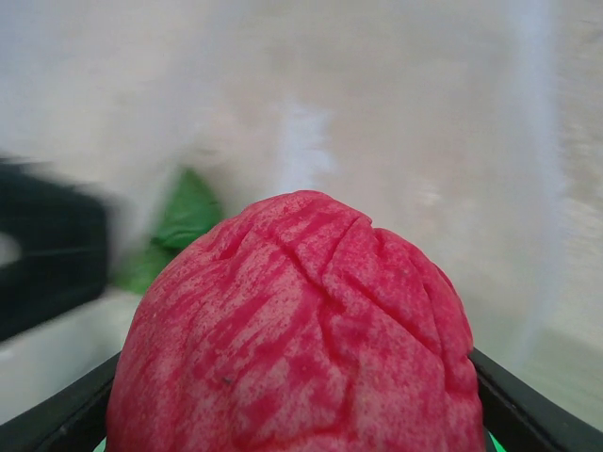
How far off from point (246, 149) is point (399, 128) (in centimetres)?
14.5

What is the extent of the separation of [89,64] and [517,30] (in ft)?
1.407

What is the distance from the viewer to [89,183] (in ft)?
1.212

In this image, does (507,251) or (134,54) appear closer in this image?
(507,251)

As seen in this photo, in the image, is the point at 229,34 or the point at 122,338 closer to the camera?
the point at 122,338

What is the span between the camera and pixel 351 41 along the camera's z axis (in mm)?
361

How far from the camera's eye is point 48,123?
1.263ft

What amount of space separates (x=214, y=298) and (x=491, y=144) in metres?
0.331

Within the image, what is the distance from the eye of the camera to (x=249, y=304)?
0.231ft

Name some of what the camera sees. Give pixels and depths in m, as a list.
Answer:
- pink-red fruit [292, 330]: 0.066 m

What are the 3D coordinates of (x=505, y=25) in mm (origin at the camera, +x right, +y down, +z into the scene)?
(194, -186, 345)

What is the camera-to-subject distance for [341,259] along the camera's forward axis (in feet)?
0.252

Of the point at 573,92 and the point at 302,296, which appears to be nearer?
the point at 302,296

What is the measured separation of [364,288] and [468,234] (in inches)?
11.15

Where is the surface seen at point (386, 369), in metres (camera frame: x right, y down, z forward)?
(0.015, 0.025, 0.063)

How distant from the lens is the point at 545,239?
314 millimetres

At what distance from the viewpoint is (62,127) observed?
1.255ft

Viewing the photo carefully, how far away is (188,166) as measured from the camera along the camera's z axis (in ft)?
1.182
